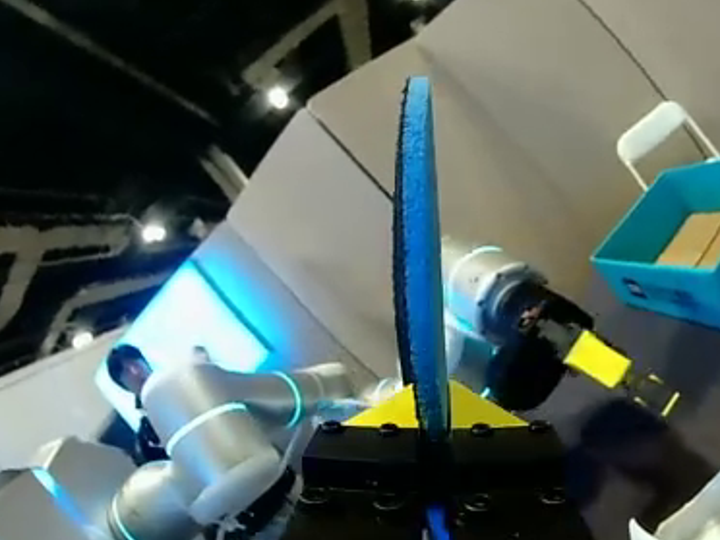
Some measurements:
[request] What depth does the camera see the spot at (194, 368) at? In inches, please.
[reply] 18.6 inches.
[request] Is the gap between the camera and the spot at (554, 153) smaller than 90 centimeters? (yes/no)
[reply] No.
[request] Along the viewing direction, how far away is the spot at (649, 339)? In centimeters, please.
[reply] 60.9 centimeters.
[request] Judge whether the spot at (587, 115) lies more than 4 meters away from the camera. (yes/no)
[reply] No.
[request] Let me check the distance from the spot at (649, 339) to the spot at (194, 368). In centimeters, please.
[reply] 74.7 centimeters.
